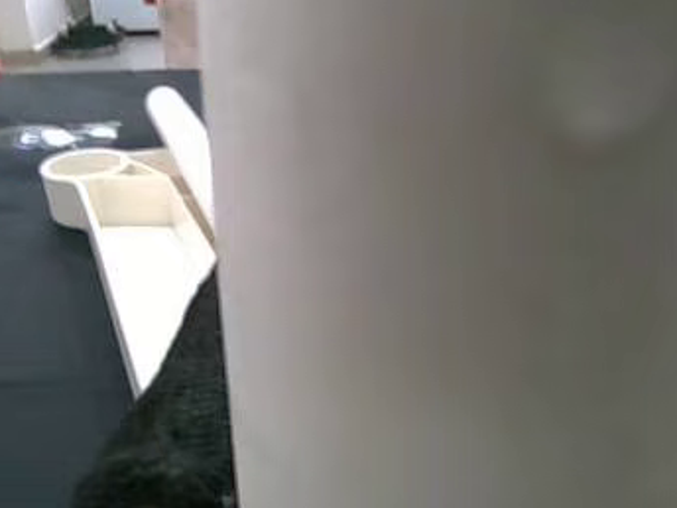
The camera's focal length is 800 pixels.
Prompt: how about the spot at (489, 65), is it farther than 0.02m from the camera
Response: yes

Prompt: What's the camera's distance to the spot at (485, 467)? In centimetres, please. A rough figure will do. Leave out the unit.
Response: 6

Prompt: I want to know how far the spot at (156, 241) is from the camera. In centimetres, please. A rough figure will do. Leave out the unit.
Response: 44

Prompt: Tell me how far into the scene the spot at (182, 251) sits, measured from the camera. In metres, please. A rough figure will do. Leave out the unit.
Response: 0.43

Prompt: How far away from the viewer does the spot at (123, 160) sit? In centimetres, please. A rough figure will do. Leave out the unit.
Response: 47

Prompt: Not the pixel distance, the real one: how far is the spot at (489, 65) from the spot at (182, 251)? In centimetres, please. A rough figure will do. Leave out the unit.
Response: 39

